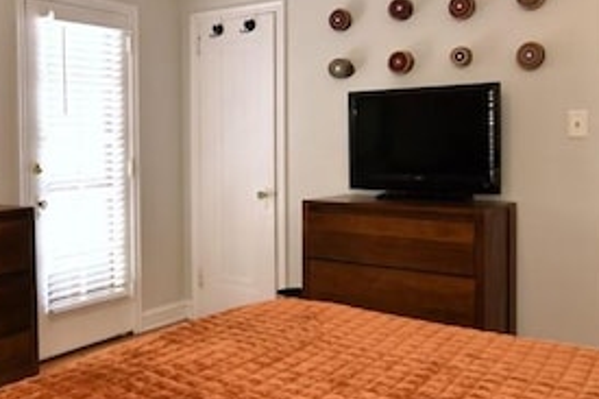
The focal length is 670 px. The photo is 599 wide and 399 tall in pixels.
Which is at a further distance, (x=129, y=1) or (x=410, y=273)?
(x=129, y=1)

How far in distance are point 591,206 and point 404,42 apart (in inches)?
50.1

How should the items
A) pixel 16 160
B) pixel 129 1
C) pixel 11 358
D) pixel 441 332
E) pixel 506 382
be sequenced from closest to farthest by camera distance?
1. pixel 506 382
2. pixel 441 332
3. pixel 11 358
4. pixel 16 160
5. pixel 129 1

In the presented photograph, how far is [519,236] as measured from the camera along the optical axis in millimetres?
3593

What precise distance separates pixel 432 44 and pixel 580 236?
123 centimetres

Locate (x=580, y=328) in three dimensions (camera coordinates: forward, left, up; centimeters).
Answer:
(350, -133, -61)

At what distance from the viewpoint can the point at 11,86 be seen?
3.50 metres

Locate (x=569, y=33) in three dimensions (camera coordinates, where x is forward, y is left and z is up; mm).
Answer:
(3407, -1280, 808)

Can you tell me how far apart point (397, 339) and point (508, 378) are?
1.21ft

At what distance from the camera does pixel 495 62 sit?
3.60 metres

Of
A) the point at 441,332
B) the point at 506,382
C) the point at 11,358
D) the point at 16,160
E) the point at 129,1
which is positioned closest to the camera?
the point at 506,382

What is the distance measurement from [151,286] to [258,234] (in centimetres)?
81

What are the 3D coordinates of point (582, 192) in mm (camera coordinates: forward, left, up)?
(3440, -1333, 43)

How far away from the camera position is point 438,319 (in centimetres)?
330

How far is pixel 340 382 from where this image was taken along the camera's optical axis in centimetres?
166

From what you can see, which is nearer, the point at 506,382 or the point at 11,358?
the point at 506,382

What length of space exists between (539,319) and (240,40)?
2397mm

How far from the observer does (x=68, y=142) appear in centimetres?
382

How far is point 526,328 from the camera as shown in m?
3.62

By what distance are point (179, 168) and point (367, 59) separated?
154 cm

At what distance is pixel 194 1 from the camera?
456cm

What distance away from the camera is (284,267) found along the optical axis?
437 centimetres

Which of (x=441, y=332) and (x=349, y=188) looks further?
(x=349, y=188)
